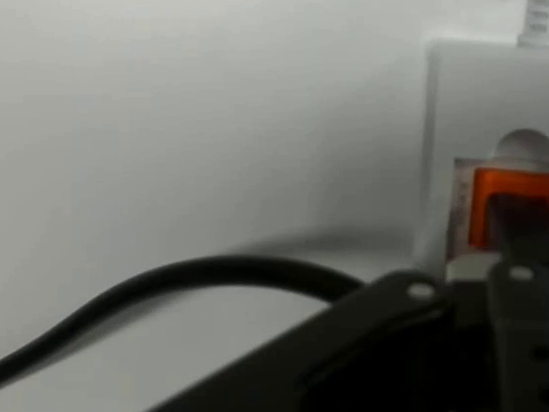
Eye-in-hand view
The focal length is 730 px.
Determine the distance from the surface at (86,411) to the surface at (66,360). [millimeters] Just the number. -> 18
Find which of the surface at (320,91) and the surface at (66,360) lies farther from the camera. -> surface at (66,360)
need distance the surface at (320,91) to the surface at (75,104)
[millimeters] Just the number. -> 72
